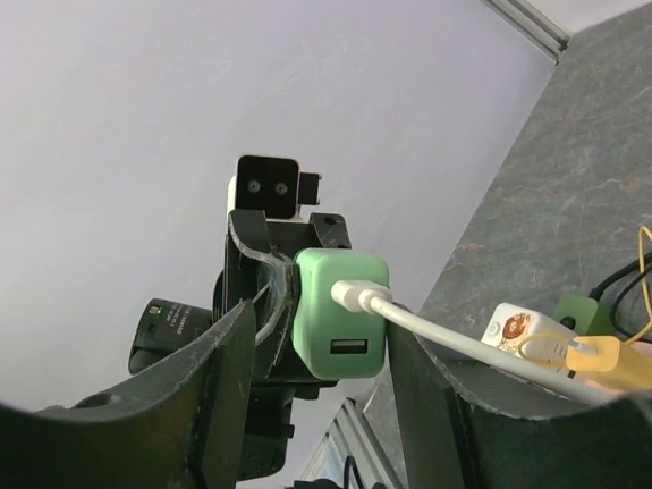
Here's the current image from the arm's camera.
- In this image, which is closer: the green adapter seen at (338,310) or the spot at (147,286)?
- The nearer one is the green adapter seen at (338,310).
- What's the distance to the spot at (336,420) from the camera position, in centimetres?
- I'd estimate 79.3 cm.
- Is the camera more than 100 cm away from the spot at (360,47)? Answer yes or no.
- no
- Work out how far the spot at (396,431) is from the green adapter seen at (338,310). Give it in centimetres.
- I get 55.3 cm.
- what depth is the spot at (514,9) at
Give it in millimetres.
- 733 mm from the camera.
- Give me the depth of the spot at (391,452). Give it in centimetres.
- About 61.5 cm from the camera.
